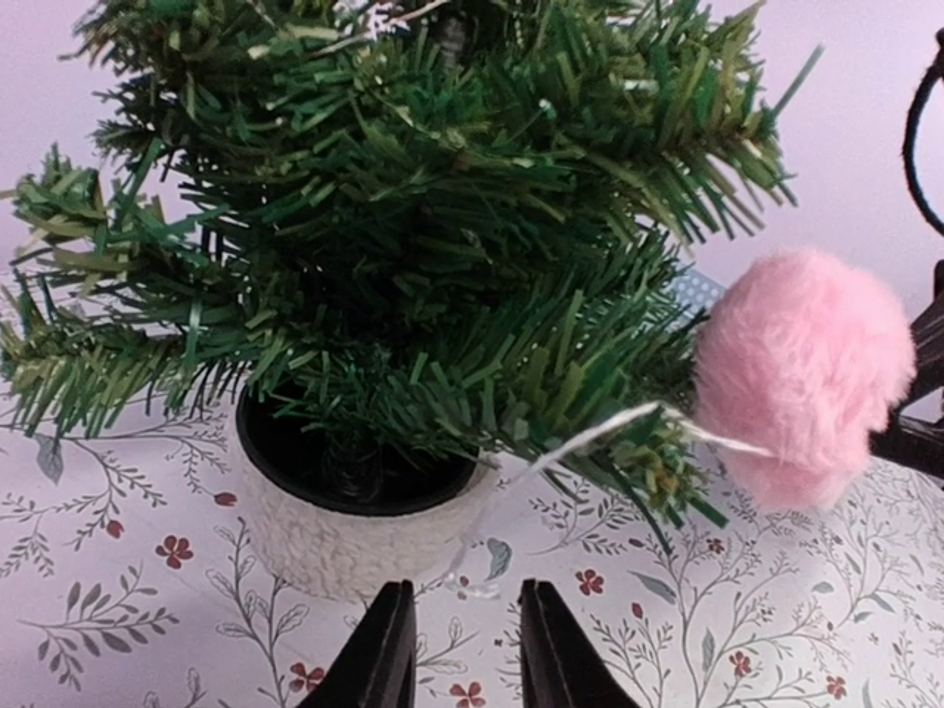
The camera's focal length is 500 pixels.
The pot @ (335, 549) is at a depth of 16cm.
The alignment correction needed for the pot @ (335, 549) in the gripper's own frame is 5cm to the left and 5cm down.
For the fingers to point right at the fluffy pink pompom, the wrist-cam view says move up.
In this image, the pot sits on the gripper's left.
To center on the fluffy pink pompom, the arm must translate right.
